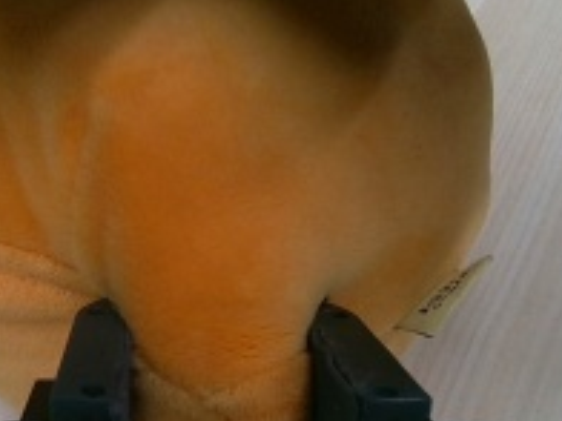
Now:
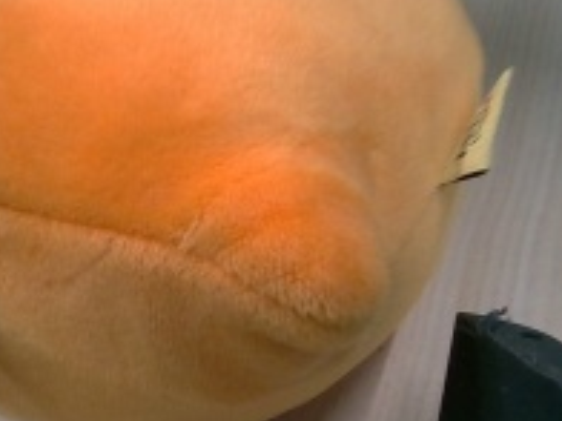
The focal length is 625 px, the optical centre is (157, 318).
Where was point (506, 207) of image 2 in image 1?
[469, 300]
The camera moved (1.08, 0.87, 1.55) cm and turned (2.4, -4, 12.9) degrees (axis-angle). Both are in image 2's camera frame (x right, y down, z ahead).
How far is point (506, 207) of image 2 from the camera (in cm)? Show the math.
Same point in image 1: (469, 300)
Lens distortion: small
Without the rotation = (469, 300) rotated by (-2.4, 4, -12.9) degrees = (515, 249)
Disparity in y = 249 - 207 = 42 px
Pixels from centre = 249 - 318 = -69 px
Depth = (focal length * move down - pixels from centre * move ahead) / disparity = (625 * 0.87 - (-69) * 1.55) / 42 = (543.75 - (-106.95)) / 42 = 650.7 / 42 = 15.5 cm
